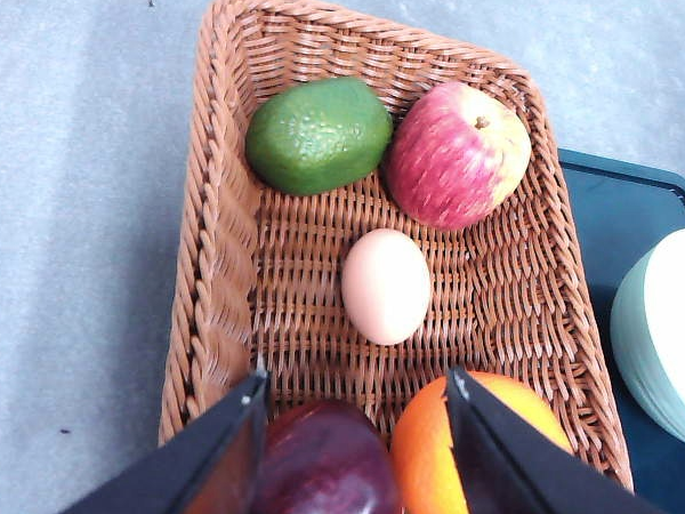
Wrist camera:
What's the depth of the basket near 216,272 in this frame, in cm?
~20.6cm.
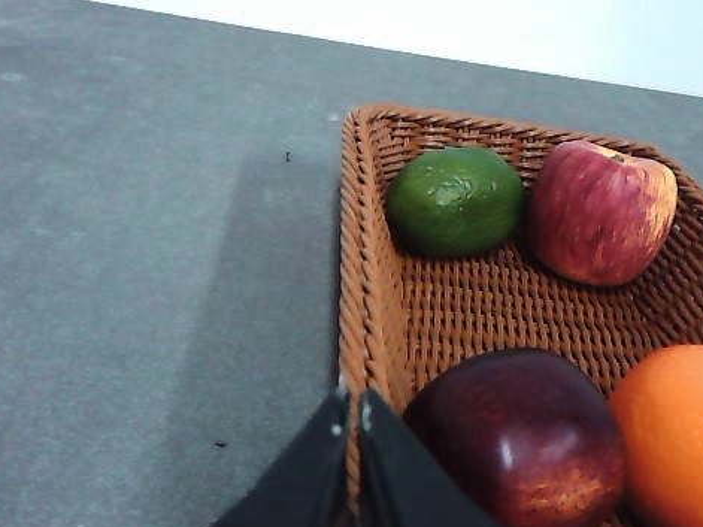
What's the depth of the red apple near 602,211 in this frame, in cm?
~32.6cm.
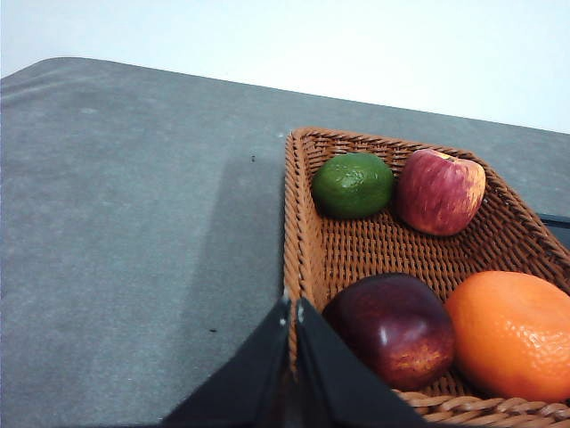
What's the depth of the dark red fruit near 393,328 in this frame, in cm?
~19.1cm.
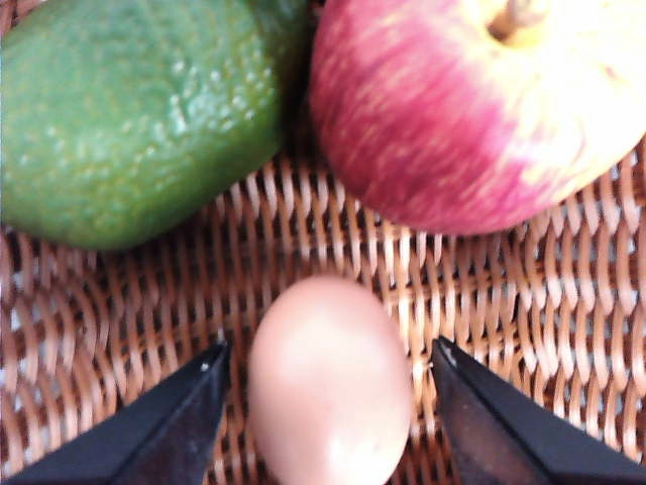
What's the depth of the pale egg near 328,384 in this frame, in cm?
~10.7cm.
